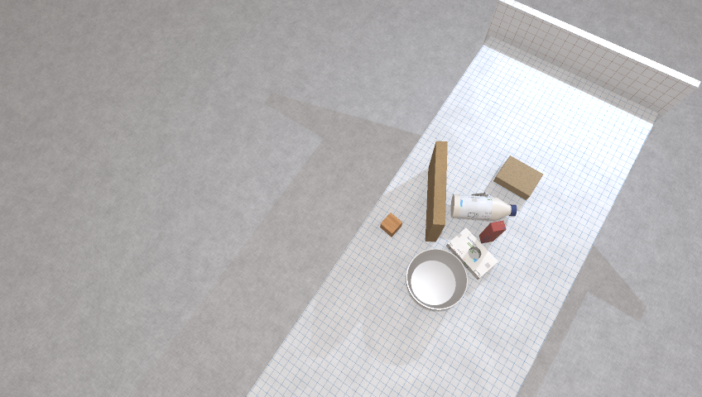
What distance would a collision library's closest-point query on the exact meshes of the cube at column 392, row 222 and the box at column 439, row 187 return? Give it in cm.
6.4
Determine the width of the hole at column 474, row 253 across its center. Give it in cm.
3.2
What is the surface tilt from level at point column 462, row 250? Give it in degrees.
1
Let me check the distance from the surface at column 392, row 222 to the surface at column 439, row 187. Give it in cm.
17.1
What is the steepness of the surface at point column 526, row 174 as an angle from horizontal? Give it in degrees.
0
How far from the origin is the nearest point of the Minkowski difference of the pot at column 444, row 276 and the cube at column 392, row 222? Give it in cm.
8.5
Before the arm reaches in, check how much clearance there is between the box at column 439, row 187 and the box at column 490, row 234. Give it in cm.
11.1
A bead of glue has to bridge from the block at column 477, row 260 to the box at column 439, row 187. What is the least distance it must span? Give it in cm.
2.7
